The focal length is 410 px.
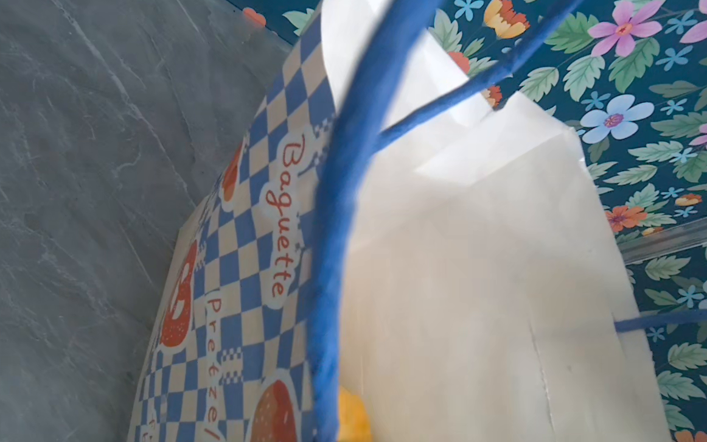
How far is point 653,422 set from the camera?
18.1cm

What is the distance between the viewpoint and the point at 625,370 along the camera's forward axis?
19.2 centimetres

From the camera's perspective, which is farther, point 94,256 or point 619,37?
point 619,37

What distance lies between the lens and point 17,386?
246 mm

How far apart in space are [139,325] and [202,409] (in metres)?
0.199

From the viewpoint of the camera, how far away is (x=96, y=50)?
14.70 inches

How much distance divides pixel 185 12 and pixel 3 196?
27.7cm

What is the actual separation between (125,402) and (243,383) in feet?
0.735

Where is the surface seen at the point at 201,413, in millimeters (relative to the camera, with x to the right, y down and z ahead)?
(-59, 69, 145)

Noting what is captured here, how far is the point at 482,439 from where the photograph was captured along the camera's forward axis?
0.228 meters

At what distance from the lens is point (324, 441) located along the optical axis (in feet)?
0.276

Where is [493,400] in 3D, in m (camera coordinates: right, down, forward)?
(0.077, 0.095, 0.230)

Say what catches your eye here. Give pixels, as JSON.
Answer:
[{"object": "blue cord", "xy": [335, 243]}]

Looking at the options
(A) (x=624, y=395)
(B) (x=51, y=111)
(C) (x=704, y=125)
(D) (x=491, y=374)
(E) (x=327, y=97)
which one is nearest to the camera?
(E) (x=327, y=97)

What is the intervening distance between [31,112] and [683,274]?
1080 mm

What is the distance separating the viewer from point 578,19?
53.7 centimetres

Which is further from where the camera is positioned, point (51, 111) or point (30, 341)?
point (51, 111)

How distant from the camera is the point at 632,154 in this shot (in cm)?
71.3
